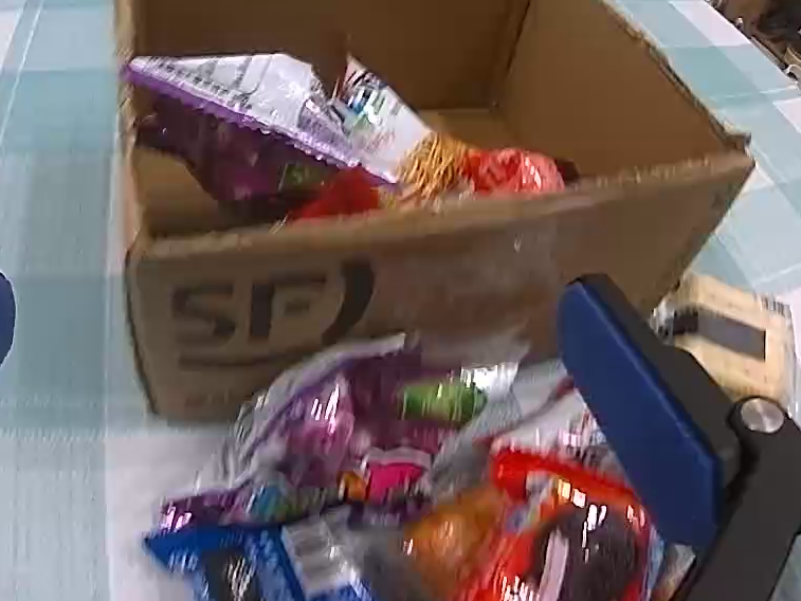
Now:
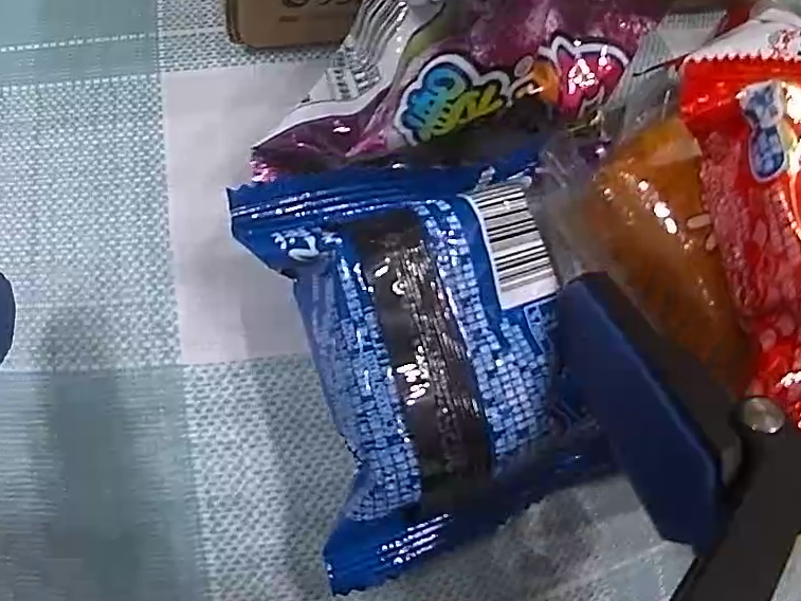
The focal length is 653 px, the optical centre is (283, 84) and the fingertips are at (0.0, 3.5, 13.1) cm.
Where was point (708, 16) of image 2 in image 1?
[557, 364]
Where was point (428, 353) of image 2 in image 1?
out of view
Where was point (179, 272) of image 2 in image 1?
[113, 576]
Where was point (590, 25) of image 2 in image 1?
[400, 438]
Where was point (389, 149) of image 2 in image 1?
[246, 521]
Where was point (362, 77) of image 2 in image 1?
[237, 463]
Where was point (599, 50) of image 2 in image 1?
[403, 459]
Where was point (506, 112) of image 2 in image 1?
[321, 508]
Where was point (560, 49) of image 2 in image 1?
[370, 461]
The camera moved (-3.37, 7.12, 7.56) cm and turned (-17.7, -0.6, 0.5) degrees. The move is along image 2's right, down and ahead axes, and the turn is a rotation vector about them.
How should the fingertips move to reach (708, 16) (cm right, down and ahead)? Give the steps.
Same point in image 1: (557, 364)
Lens distortion: too large to triangulate
Estimated depth ≈ 22.1 cm
Right of the camera ≈ 17.1 cm
Down from the camera ≈ -2.7 cm
From the fingertips = (right, down, depth) - fingertips = (17.1, -2.7, 22.1) - (0.0, 3.5, 13.1) = (17.1, -6.2, 9.0) cm
Would the fingertips close on that exact spot? no
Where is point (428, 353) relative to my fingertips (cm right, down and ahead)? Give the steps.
Same point in image 1: out of view, so can't triangulate
Estimated depth ≈ 11.2 cm
Right of the camera ≈ 2.7 cm
Down from the camera ≈ 5.0 cm
From the fingertips = (right, down, depth) - fingertips = (2.7, 5.0, 11.2) - (0.0, 3.5, 13.1) = (2.7, 1.5, -1.9) cm
Would the fingertips close on that exact spot? maybe
